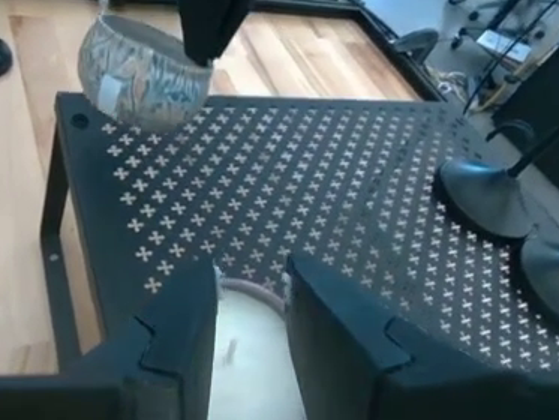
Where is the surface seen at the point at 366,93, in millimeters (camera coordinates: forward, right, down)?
(667, 113, -156)

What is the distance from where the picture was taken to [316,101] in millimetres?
345

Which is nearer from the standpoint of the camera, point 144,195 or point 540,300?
point 144,195

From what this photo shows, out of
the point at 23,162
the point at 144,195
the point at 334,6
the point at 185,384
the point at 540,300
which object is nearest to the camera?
the point at 185,384

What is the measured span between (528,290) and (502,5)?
11.586 feet

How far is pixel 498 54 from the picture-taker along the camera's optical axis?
2.997 meters

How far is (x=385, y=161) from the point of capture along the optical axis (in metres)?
0.335

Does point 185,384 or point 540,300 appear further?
point 540,300

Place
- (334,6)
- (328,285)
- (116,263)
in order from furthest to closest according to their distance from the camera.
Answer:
(334,6)
(116,263)
(328,285)

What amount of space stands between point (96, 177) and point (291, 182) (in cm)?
11.1

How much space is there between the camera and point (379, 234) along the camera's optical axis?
28.8 centimetres

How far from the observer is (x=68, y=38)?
495 millimetres

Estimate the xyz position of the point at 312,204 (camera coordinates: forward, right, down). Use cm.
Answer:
(28.1, 1.8, -0.3)

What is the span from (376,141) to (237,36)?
36.3cm

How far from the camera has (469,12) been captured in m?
3.626

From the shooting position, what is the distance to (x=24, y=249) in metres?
0.333

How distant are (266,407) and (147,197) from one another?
0.388 feet

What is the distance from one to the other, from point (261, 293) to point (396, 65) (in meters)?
0.639

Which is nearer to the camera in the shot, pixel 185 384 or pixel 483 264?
pixel 185 384

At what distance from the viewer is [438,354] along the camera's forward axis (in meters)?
0.068

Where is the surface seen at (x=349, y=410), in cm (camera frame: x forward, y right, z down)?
(7.7, 1.0, 3.1)

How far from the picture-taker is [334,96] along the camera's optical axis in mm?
632

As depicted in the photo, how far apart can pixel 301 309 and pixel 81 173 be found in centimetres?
16.8
